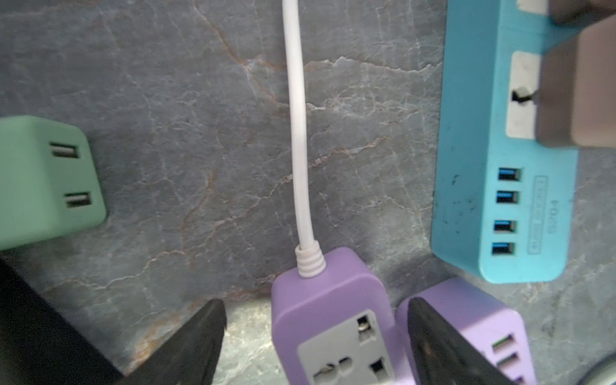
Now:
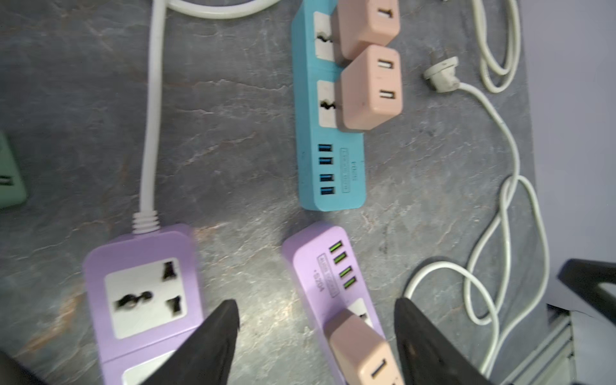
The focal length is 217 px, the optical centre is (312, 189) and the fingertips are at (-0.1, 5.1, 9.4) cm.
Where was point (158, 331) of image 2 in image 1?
out of view
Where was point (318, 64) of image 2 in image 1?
[519, 23]
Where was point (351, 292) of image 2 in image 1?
out of view
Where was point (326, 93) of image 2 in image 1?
[524, 76]
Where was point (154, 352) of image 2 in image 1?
out of view
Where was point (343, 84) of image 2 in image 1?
[580, 60]
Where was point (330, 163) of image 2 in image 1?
[513, 201]
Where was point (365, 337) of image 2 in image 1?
out of view
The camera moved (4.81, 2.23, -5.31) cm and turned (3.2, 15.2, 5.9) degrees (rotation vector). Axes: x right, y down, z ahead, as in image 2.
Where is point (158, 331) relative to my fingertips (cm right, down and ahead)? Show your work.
Match in image 1: out of view, so can't triangulate
Depth by eye: about 12.2 cm
Right of the camera: about -8.7 cm
Down from the camera: about 7.5 cm
From the fingertips = (right, down, depth) - fingertips = (-8.7, 7.5, 12.2) - (-0.1, 5.1, 9.4) = (-8.6, 2.4, 2.8) cm
Between the fingers? no
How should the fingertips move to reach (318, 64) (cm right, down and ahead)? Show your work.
Match in image 1: (519, 23)
Lens distortion: small
Corrected for the turn = (519, 23) rotated by (-3.2, -15.2, -5.9) degrees = (412, 53)
Disparity in x = 412 - 318 = 94 px
Pixels from centre = 412 - 312 = 100 px
Depth = (focal length * move right - pixels from centre * move ahead) / disparity = (217 * 4.81 - 100 * (-5.31)) / 94 = (1043.77 - (-531)) / 94 = 1574.77 / 94 = 16.8 cm
Right of the camera: about 0.5 cm
Down from the camera: about -9.1 cm
From the fingertips = (right, down, depth) - fingertips = (0.5, -9.1, 16.8) - (-0.1, 5.1, 9.4) = (0.6, -14.2, 7.4) cm
Between the fingers? no
